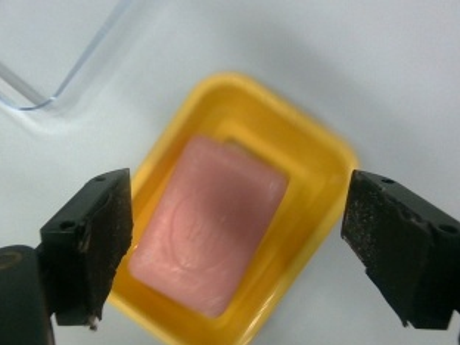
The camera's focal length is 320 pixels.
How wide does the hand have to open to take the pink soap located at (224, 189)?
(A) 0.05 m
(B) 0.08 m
(A) 0.05 m
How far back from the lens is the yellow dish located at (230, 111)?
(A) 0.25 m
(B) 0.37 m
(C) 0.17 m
(C) 0.17 m
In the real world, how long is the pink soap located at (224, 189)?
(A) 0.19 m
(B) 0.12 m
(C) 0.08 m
(C) 0.08 m
